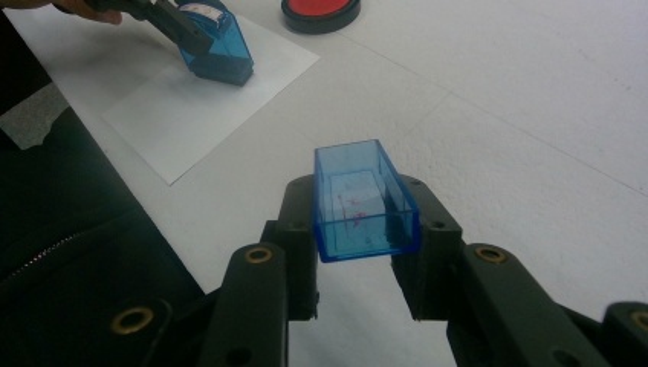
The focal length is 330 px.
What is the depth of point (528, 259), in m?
0.166
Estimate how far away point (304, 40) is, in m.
0.276
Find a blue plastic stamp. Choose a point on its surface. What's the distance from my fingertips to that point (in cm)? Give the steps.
Where the fingertips would meet: pixel (349, 202), depth ≈ 11.2 cm
Blue plastic stamp: pixel (384, 214), depth ≈ 7.8 cm
Ahead = object depth - fingertip depth = 7.8 - 11.2 = -3.4 cm
Right of the fingertips ≈ 0.6 cm
Down from the fingertips ≈ 0.1 cm
Straight-line distance = sqrt(ahead^2 + right^2 + down^2) = sqrt((-3.4)^2 + 0.6^2 + 0.1^2) = 3.5 cm
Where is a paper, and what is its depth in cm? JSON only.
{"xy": [179, 115], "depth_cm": 25.2}
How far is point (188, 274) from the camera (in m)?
0.190
